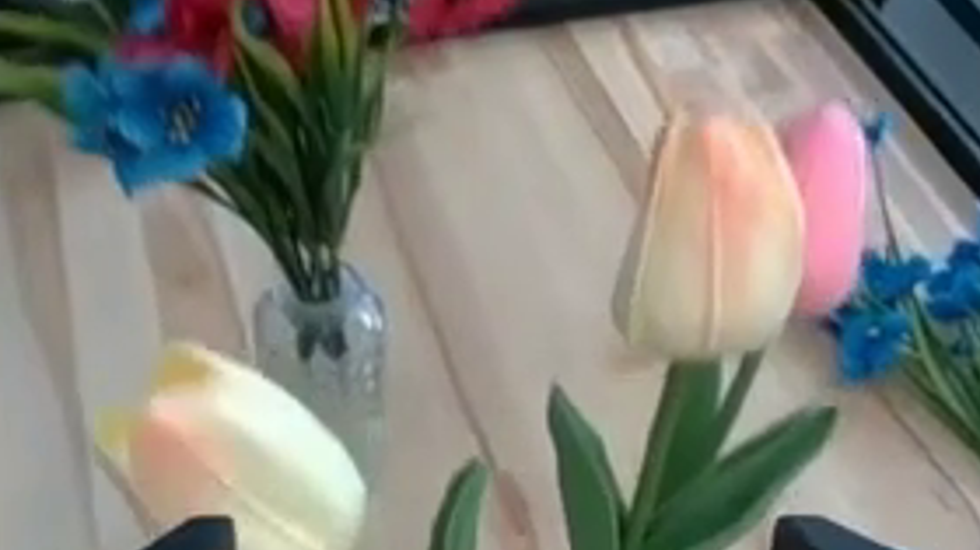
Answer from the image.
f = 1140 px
Can you tell whether the cream tulip at (715,257) is broader than 2 inches? Yes or no? Answer: No.
Could you figure out which of the cream tulip at (715,257) and the pink tulip at (824,141) is farther away? Answer: The pink tulip.
How long is the cream tulip at (715,257)? No need to be exact. Answer: 2 inches.
